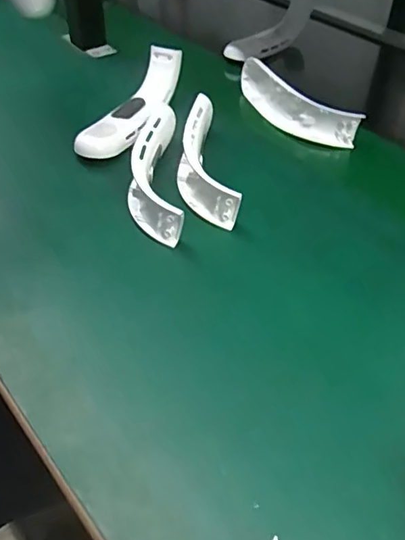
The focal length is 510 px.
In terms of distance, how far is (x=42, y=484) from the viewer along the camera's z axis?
3.695 feet

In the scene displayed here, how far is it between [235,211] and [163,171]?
0.387 feet

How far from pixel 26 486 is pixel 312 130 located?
0.959m

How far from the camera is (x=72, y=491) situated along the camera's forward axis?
0.315 m

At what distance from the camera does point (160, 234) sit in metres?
0.476

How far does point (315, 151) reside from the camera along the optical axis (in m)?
0.636

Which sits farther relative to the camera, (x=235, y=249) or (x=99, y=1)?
(x=99, y=1)

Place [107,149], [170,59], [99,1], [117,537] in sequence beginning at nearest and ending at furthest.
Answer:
[117,537]
[107,149]
[170,59]
[99,1]

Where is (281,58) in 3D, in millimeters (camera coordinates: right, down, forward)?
(136, -360, 867)

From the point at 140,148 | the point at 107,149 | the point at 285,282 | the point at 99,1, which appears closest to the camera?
the point at 285,282

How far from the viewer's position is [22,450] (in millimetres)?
1131

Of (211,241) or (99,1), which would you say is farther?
(99,1)

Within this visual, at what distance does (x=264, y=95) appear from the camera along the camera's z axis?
70.5 centimetres

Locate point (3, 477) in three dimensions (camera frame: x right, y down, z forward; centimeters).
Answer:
(-43.3, 45.4, 111.0)

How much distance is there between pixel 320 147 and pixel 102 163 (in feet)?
0.907

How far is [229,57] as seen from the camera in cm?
80.9

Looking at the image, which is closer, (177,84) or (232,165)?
(232,165)

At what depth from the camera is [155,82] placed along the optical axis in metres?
0.659

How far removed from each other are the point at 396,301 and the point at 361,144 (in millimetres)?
274

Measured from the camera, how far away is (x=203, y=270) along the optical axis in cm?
47.9

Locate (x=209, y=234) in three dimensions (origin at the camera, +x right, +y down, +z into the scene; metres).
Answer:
(0.007, -0.034, 0.491)

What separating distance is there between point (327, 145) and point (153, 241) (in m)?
0.288

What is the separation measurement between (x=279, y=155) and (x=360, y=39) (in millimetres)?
647
